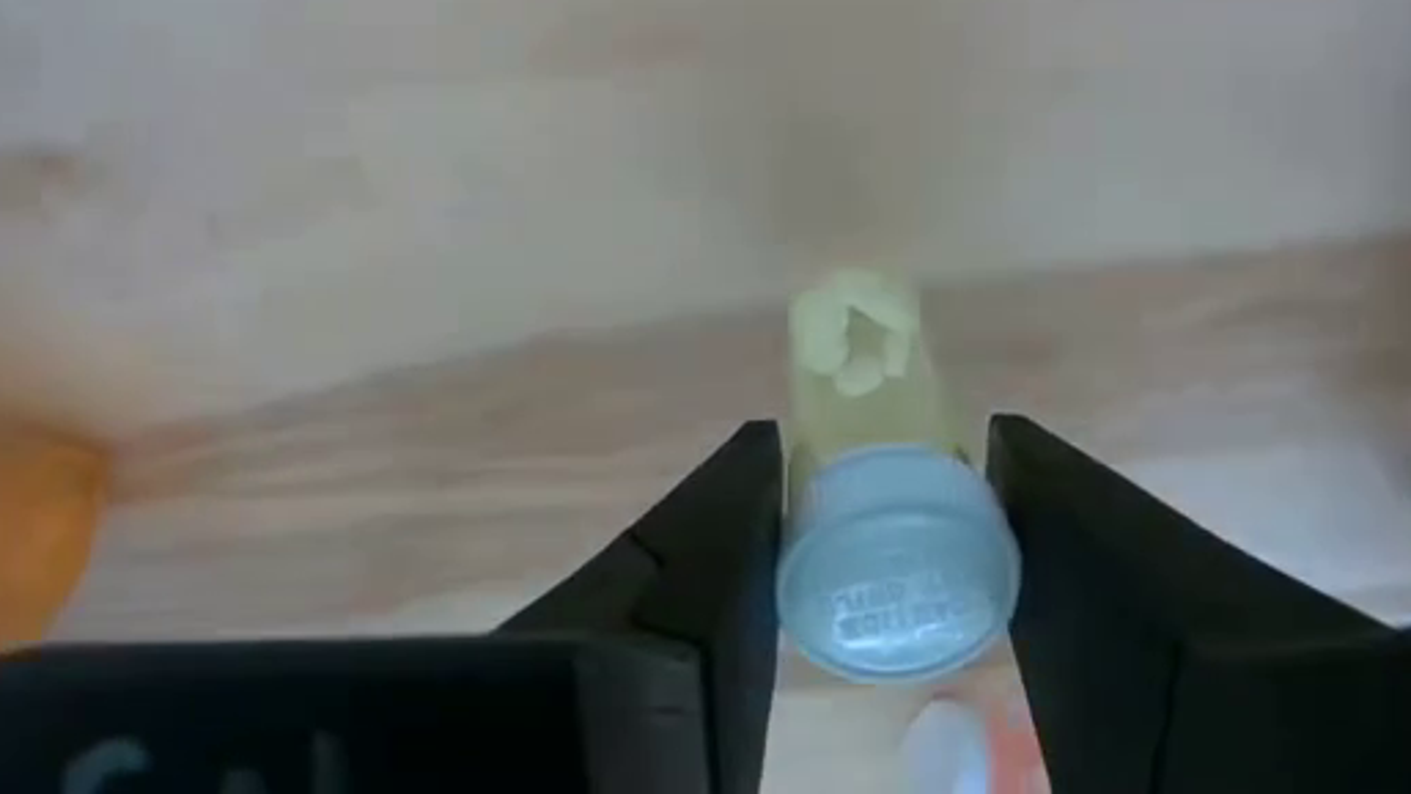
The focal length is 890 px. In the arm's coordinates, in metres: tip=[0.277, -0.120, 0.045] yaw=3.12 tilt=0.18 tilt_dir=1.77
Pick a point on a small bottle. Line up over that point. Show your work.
Small bottle: at (901, 559)
Going straight down, the gripper lands at: (878, 463)
Offset right in the picture ≈ -0.001 m
Offset up in the picture ≈ 0.008 m (measured in the arm's xy plane; from this camera angle, the point appears below the landing spot)
Picture right, in the arm's axes = (cos(yaw), sin(yaw)) = (cos(3.12), sin(3.12)) = (-1.000, 0.022)
Picture up, in the arm's axes = (-sin(yaw), cos(yaw)) = (-0.022, -1.000)
Move = offset right × picture right + offset up × picture up = -0.001 × (-1.000, 0.022) + 0.008 × (-0.022, -1.000) = (0.001, -0.008) m
Target = tip + move = (0.277, -0.120) + (0.001, -0.008) = (0.278, -0.128) m
Length of the move = √(0.001² + (-0.008)²) = 0.008 m
Lined up to begin with (within 0.02 m)? 0.008 < 0.02, so yes
